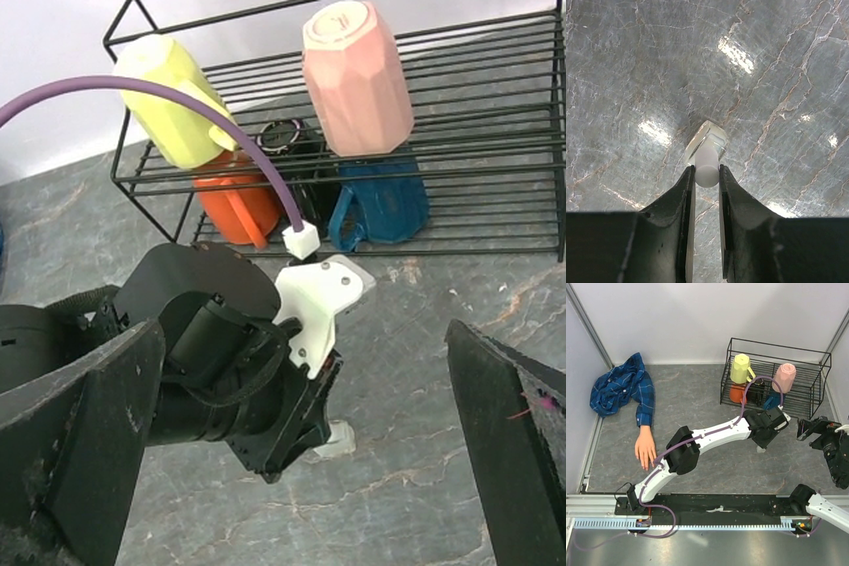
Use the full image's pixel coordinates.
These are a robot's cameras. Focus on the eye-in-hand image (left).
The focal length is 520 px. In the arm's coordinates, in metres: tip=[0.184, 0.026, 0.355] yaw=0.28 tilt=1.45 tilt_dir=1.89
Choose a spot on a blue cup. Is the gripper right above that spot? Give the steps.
Blue cup: pixel (381, 209)
Spot straight below the gripper: (449, 500)
Offset right in the picture ≈ -0.019 m
Offset up in the picture ≈ 0.257 m
Picture right, in the arm's axes = (cos(yaw), sin(yaw)) = (cos(0.28), sin(0.28)) = (0.961, 0.276)
Picture up, in the arm's axes = (-sin(yaw), cos(yaw)) = (-0.276, 0.961)
Move = offset right × picture right + offset up × picture up = -0.019 × (0.961, 0.276) + 0.257 × (-0.276, 0.961) = (-0.089, 0.242) m
Goal = tip + move = (0.184, 0.026) + (-0.089, 0.242) = (0.095, 0.268) m
Length of the move = √((-0.089)² + 0.242²) = 0.258 m
Lined up (within 0.02 m)? 0.258 ≥ 0.02, so no
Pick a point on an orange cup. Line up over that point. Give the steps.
Orange cup: pixel (237, 203)
Spot straight below the gripper: (449, 500)
Offset right in the picture ≈ -0.167 m
Offset up in the picture ≈ 0.290 m
Picture right, in the arm's axes = (cos(yaw), sin(yaw)) = (cos(0.28), sin(0.28)) = (0.961, 0.276)
Picture up, in the arm's axes = (-sin(yaw), cos(yaw)) = (-0.276, 0.961)
Move = offset right × picture right + offset up × picture up = -0.167 × (0.961, 0.276) + 0.290 × (-0.276, 0.961) = (-0.241, 0.233) m
Goal = tip + move = (0.184, 0.026) + (-0.241, 0.233) = (-0.057, 0.259) m
Length of the move = √((-0.241)² + 0.233²) = 0.335 m
Lined up already (within 0.02 m)? 0.335 ≥ 0.02, so no
